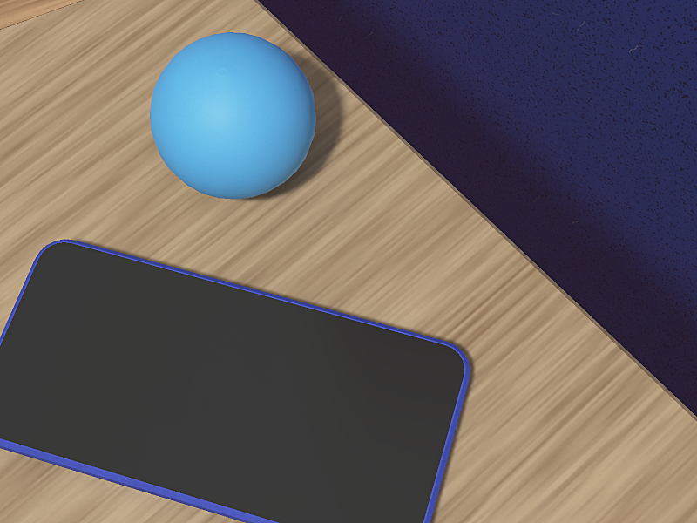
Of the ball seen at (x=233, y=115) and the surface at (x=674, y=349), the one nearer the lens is the ball seen at (x=233, y=115).
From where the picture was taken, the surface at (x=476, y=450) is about 381 mm away.
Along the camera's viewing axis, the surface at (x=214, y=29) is 450 mm out.
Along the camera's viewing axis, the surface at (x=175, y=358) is 388 mm out.
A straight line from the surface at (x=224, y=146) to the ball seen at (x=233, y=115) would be 11 mm long.
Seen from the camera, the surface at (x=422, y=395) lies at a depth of 380 mm.
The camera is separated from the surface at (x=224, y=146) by 376 mm.
